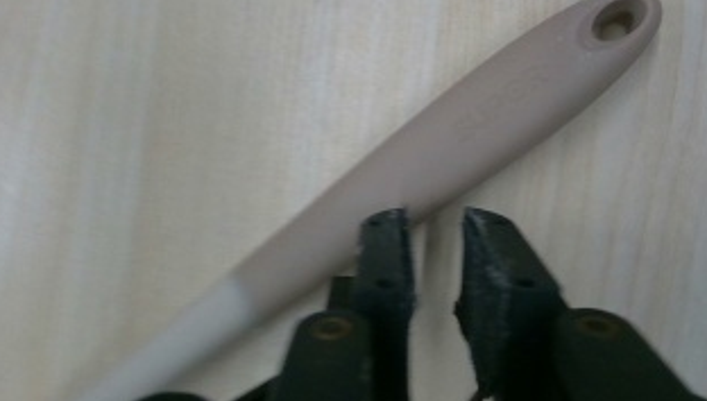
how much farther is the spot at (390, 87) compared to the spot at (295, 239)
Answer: About 2.6 cm
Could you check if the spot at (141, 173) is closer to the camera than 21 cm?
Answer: Yep
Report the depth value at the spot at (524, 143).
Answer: About 10.8 cm
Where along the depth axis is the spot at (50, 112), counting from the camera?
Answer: About 16.4 cm
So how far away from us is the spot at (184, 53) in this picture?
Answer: About 15.5 cm
